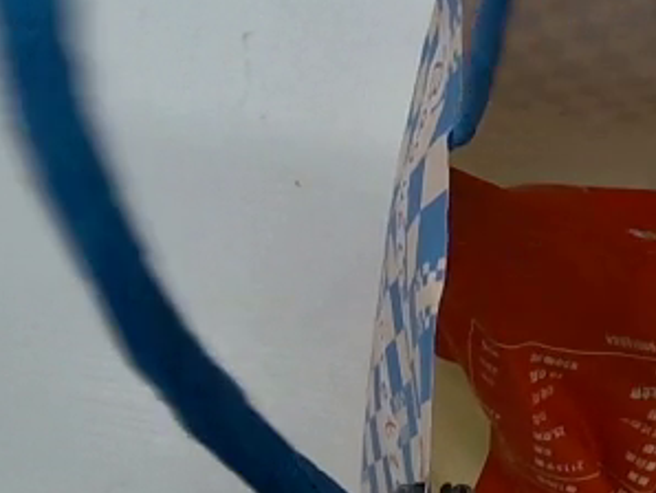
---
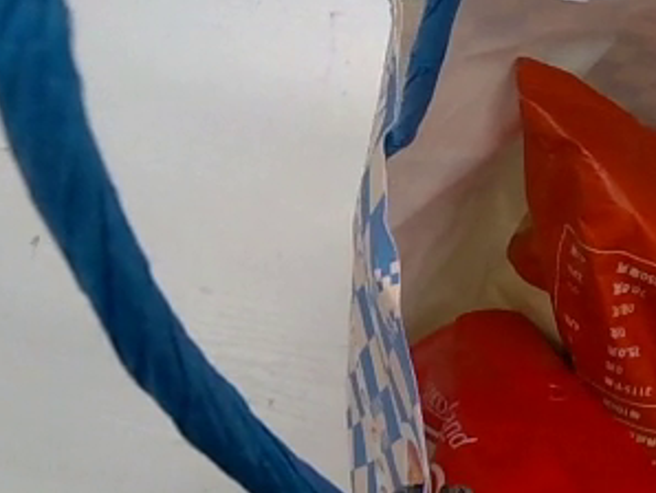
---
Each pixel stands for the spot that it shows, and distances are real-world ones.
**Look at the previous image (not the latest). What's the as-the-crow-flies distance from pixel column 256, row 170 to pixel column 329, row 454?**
0.142 m

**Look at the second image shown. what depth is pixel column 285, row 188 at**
0.432 m

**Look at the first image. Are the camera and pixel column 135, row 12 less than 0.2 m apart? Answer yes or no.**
no

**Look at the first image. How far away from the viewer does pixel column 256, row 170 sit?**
0.437 m

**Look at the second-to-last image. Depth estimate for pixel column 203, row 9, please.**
0.464 m

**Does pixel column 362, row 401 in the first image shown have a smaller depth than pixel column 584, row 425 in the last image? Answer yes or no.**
no

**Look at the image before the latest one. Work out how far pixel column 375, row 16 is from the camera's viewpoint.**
0.465 m

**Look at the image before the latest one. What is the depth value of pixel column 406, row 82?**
0.454 m

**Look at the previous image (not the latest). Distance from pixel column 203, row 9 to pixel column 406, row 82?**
0.107 m

